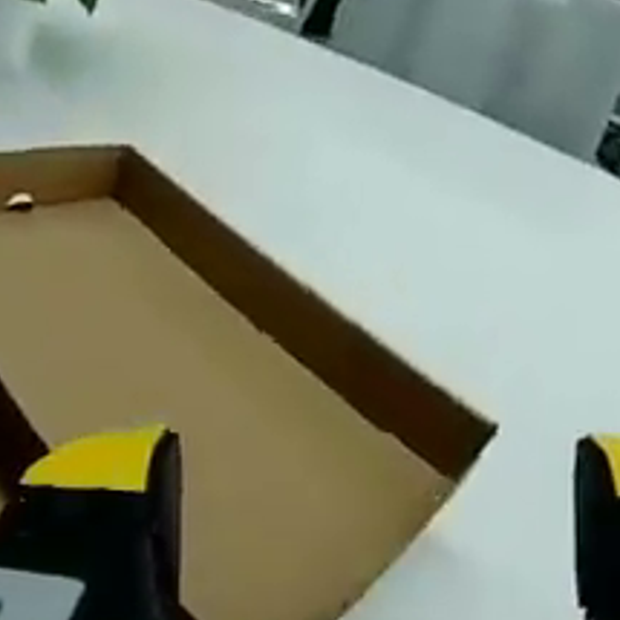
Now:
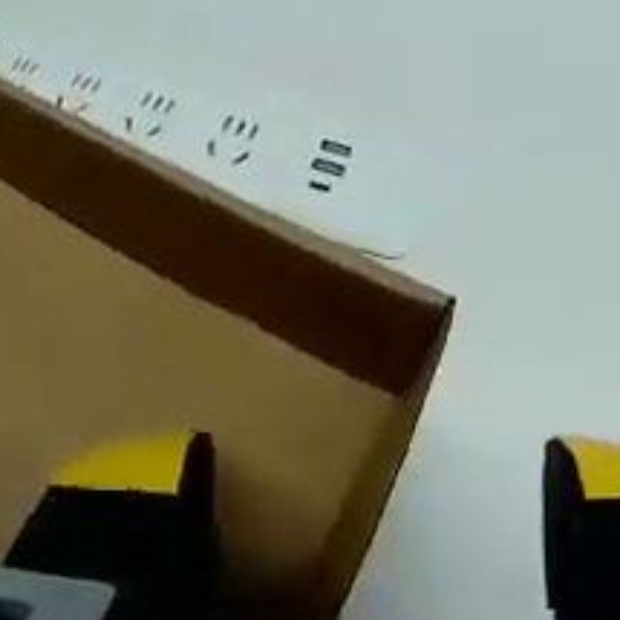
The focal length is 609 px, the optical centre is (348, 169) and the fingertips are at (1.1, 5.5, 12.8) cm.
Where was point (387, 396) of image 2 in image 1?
[440, 476]
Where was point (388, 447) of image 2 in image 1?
[428, 503]
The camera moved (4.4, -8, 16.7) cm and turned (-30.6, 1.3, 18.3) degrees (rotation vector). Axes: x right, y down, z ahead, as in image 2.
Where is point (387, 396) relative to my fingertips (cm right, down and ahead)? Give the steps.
Match in image 1: (440, 476)
Lens distortion: too large to triangulate
Estimated depth ≈ 14.0 cm
Right of the camera ≈ 0.9 cm
Down from the camera ≈ 5.5 cm
Offset = (right, down, depth) - fingertips = (0.9, 5.5, 14.0) - (1.1, 5.5, 12.8) = (-0.2, 0.0, 1.2) cm
If I closed now, would that point be between the fingertips? maybe
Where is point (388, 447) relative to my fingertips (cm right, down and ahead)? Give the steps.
Match in image 1: (428, 503)
Lens distortion: too large to triangulate
Estimated depth ≈ 12.0 cm
Right of the camera ≈ 0.8 cm
Down from the camera ≈ 5.9 cm
Offset = (right, down, depth) - fingertips = (0.8, 5.9, 12.0) - (1.1, 5.5, 12.8) = (-0.3, 0.4, -0.8) cm
If I closed now, would that point be between the fingertips? yes
